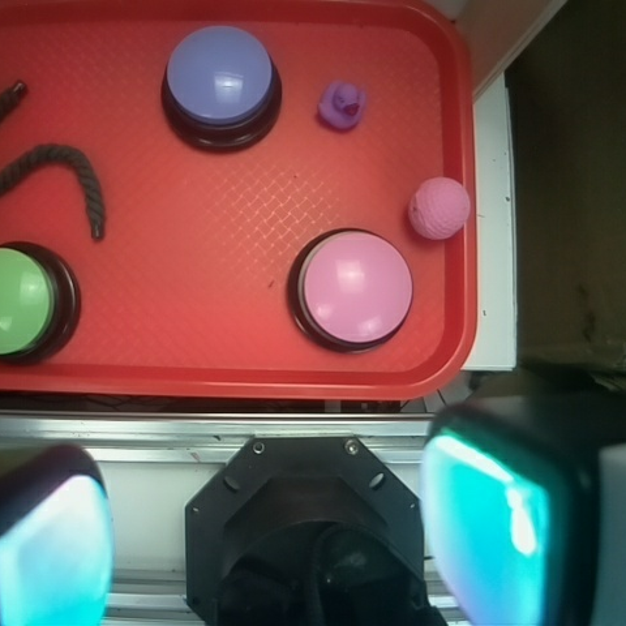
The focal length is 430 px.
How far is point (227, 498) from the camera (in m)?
0.264
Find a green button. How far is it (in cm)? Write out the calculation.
Location: (3, 296)
Endpoints: (1, 248), (1, 354)
Size in the image = 354 - 248 = 106 px
Real size ≈ 6.6 cm
Depth = focal length × real size / size in the image = 430 × 6.6 / 106 = 26.8 cm
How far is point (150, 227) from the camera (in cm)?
29.6
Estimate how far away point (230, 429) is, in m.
0.284
